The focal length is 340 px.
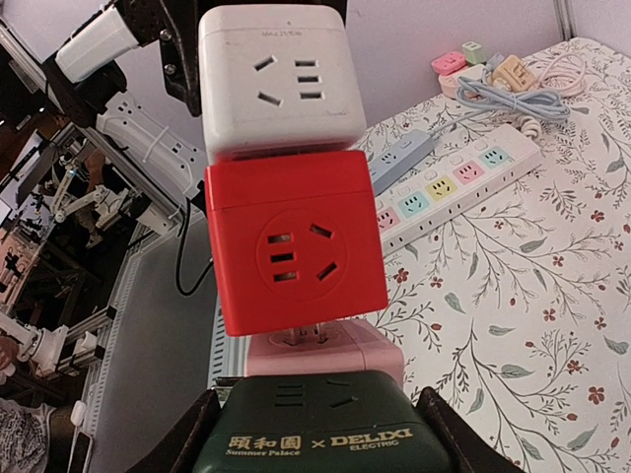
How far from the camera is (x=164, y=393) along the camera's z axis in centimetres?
46.7

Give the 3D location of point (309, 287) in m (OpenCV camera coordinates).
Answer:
(-0.002, 0.016, 0.101)

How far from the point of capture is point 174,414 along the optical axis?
43.0cm

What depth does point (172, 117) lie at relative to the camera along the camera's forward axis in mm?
655

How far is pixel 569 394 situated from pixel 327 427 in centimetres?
27.7

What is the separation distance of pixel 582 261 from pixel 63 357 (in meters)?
1.126

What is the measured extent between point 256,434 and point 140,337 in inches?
25.81

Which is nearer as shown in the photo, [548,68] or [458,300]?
[458,300]

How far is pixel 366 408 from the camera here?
0.079 metres

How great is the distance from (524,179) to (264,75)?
1.295 ft

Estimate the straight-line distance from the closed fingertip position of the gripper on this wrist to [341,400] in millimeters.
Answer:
12

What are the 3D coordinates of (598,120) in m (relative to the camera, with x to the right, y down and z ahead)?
(0.410, -0.166, 0.349)

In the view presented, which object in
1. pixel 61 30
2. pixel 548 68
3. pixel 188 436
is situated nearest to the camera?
pixel 188 436

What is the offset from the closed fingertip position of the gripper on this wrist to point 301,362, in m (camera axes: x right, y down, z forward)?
(-0.007, -0.008, 0.018)

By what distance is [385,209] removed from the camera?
1.405 ft

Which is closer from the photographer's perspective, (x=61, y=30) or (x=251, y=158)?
(x=251, y=158)

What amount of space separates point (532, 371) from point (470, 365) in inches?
2.45

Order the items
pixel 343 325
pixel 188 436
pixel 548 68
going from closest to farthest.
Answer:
pixel 188 436 < pixel 343 325 < pixel 548 68

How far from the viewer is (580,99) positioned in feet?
1.279

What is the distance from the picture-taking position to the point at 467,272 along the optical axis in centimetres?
34.6

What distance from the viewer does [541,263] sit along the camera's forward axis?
0.987 feet

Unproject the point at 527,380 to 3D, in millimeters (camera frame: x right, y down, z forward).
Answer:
(191, 132, 243)

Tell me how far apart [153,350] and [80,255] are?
3.438m

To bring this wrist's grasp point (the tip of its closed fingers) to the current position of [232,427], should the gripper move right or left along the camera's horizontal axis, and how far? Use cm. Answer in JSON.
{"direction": "left", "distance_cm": 2.1}

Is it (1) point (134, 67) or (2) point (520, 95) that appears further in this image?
(1) point (134, 67)

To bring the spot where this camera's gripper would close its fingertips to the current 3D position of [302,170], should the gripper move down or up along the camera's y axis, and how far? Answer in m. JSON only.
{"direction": "up", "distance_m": 0.072}

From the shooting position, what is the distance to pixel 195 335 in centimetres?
51.4
